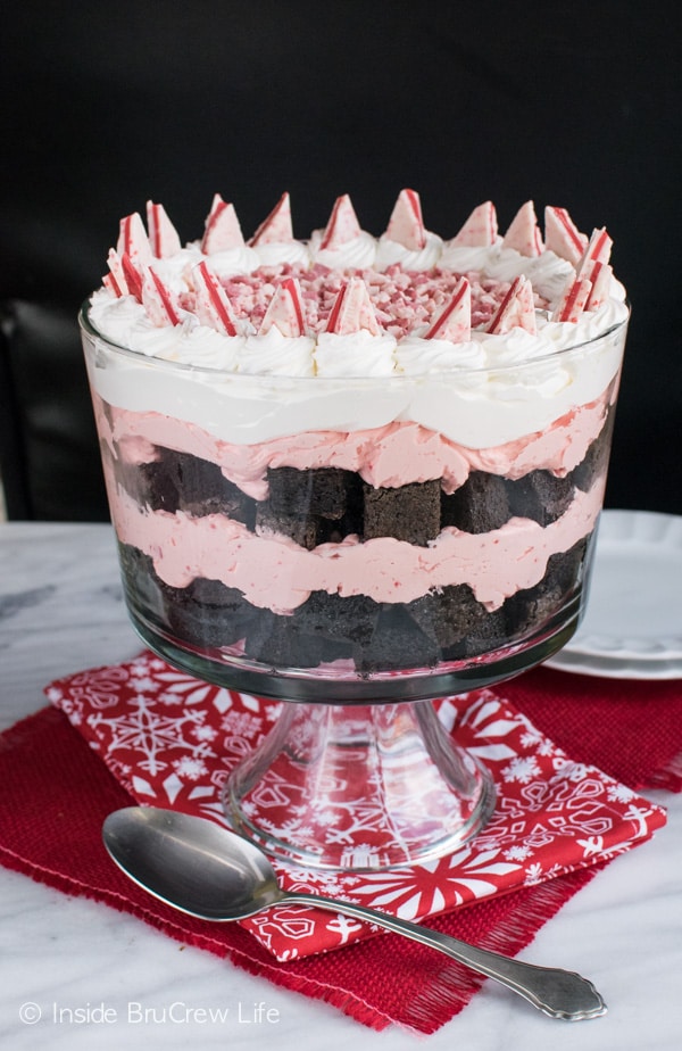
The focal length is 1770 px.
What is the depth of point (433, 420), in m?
0.61
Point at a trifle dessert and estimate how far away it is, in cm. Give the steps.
Pixel: (355, 435)
Endpoints: (105, 453), (609, 421)
Size in the image = sqrt((609 - 105)^2 + (453 - 421)^2) = 505 px
Physical size: about 18.4 cm
Distance = focal length * physical size / size in the image = 1770 * 18.4 / 505 = 64.5 cm
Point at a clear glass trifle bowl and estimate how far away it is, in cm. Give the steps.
Pixel: (357, 569)
Endpoints: (348, 378), (366, 869)
Size in the image = sqrt((366 - 348)^2 + (869 - 378)^2) = 491 px
Physical size: about 18.0 cm
Distance = focal length * physical size / size in the image = 1770 * 18.0 / 491 = 64.9 cm
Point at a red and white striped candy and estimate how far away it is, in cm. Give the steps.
Pixel: (213, 301)
Endpoints: (198, 265), (227, 334)
Size in the image = sqrt((227 - 198)^2 + (334 - 265)^2) = 75 px
Physical size: about 2.8 cm
Distance = focal length * physical size / size in the image = 1770 * 2.8 / 75 = 66.1 cm
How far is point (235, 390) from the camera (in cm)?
60.9
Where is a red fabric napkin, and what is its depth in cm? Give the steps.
Pixel: (224, 726)
Endpoints: (51, 698), (633, 844)
Size in the image = sqrt((633 - 51)^2 + (844 - 698)^2) = 600 px
Physical size: about 25.7 cm
Distance = focal length * physical size / size in the image = 1770 * 25.7 / 600 = 75.8 cm
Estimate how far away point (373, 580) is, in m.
0.63
